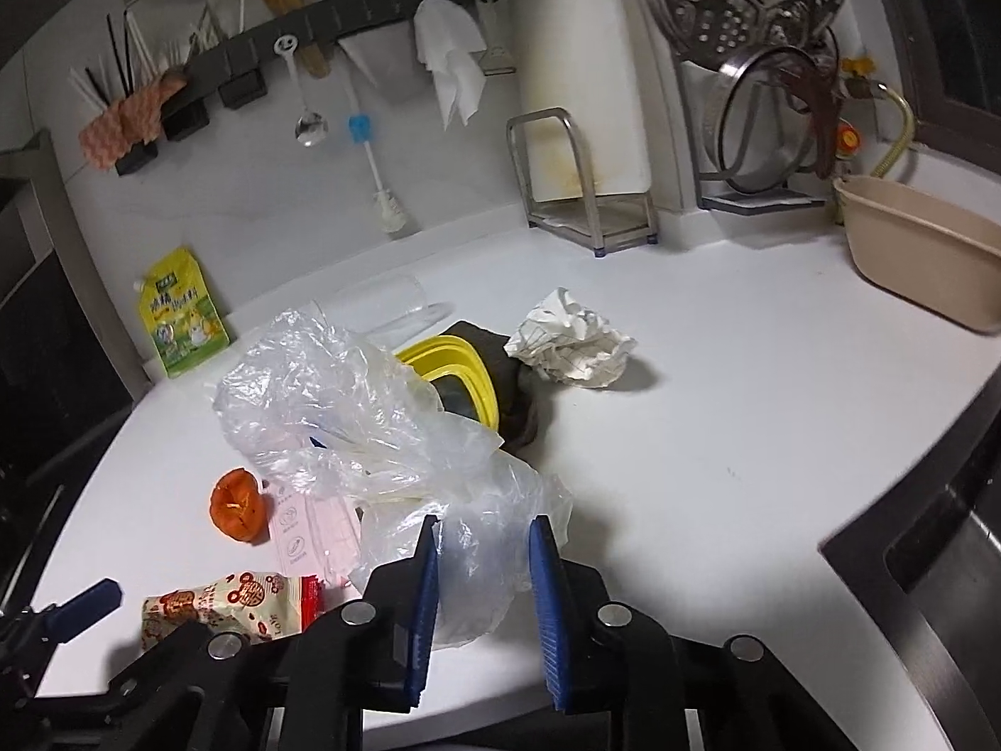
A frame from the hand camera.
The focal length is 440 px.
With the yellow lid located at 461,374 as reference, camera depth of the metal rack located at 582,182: farther.
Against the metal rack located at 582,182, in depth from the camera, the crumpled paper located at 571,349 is closer.
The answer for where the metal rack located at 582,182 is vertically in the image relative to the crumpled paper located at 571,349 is up.
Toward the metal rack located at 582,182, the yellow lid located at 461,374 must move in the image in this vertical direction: up.
